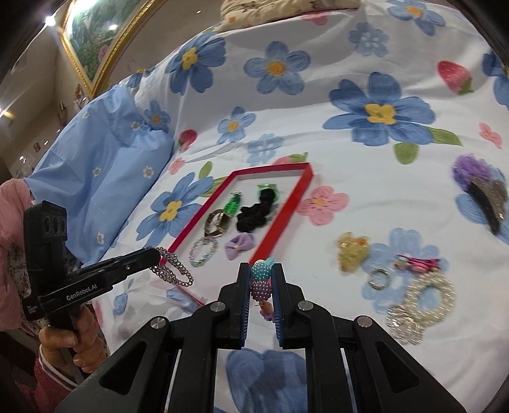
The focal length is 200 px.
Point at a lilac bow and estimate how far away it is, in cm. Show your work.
Location: (244, 241)
Edge pixels: (226, 253), (253, 236)
Apparent size = √((253 − 226)² + (253 − 236)²) = 32 px
Physical size ≈ 5.2 cm
Distance from the camera = focal length × physical size ÷ apparent size = 200 × 5.2 ÷ 32 = 32.5 cm
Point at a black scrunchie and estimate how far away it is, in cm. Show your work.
Location: (251, 218)
Edge pixels: (237, 229), (275, 197)
Apparent size = √((275 − 237)² + (229 − 197)²) = 50 px
Physical size ≈ 8.5 cm
Distance from the camera = focal length × physical size ÷ apparent size = 200 × 8.5 ÷ 50 = 34.0 cm
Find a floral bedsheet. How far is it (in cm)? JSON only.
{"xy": [379, 93], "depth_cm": 35.0}
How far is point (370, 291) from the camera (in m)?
0.175
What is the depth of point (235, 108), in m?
0.551
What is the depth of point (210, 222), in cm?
39.7
